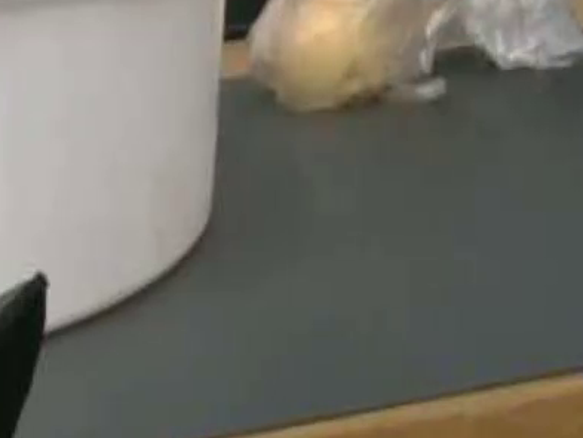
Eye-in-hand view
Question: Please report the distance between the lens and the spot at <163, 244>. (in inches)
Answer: 10.8

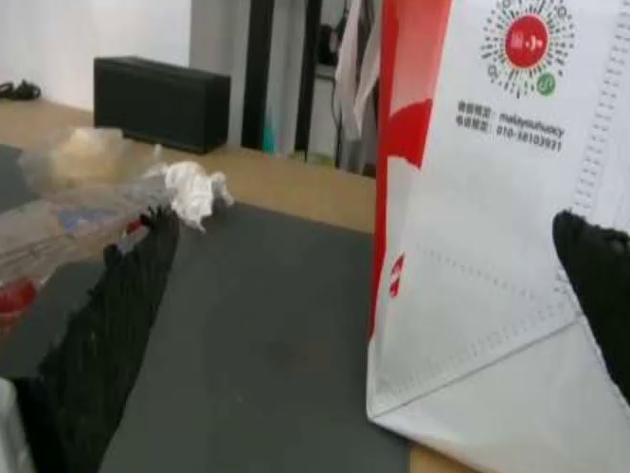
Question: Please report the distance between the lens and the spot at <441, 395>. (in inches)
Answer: 11.0

